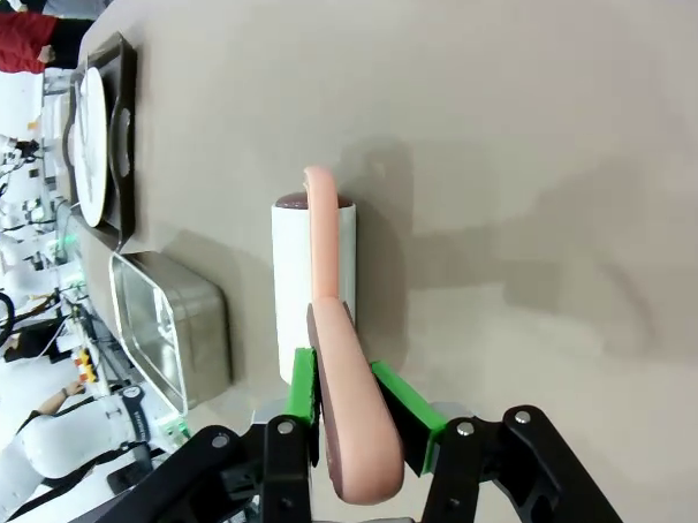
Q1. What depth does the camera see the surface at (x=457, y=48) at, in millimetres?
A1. 169mm.

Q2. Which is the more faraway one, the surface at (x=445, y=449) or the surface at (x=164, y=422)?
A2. The surface at (x=164, y=422).

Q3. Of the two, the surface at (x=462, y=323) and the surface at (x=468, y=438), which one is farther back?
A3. The surface at (x=462, y=323).

